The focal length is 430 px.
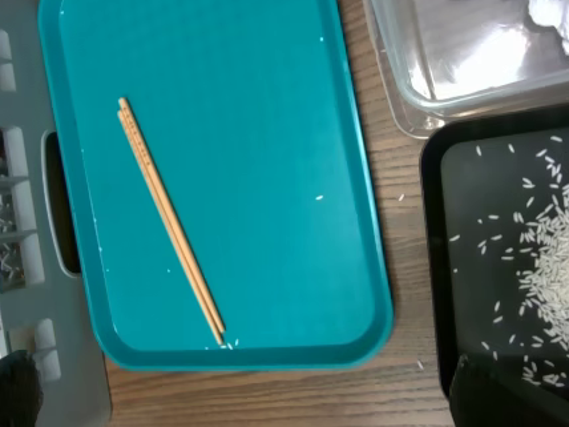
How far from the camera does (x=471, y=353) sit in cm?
30.5

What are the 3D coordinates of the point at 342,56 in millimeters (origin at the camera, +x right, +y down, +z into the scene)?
(41, -114, 318)

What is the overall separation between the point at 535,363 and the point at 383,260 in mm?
113

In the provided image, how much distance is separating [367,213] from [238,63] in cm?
16.3

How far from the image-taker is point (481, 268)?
0.299 m

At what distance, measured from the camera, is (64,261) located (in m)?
0.414

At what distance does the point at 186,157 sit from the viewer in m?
0.382

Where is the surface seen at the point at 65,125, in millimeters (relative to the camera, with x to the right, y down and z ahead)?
(-225, -91, 424)

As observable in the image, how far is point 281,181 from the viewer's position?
0.350 meters

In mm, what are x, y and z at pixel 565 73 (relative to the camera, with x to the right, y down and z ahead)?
(163, -81, 266)

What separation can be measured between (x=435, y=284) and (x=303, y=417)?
0.157 meters

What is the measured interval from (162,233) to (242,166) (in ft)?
0.344

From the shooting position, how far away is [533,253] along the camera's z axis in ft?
0.943

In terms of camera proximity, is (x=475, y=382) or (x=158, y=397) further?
(x=158, y=397)

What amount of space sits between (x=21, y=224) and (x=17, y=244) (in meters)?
0.019

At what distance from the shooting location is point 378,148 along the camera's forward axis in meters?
0.321

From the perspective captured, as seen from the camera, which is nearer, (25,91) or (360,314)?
(360,314)

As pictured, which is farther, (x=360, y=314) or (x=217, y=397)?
(x=217, y=397)

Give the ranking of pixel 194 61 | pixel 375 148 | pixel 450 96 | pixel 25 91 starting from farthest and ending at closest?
1. pixel 25 91
2. pixel 194 61
3. pixel 375 148
4. pixel 450 96

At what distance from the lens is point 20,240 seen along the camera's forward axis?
37.9 centimetres

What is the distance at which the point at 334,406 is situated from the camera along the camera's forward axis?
34.9 cm

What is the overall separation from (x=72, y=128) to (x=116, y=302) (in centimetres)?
18.6

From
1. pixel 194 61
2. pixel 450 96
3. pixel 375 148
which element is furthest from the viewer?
pixel 194 61
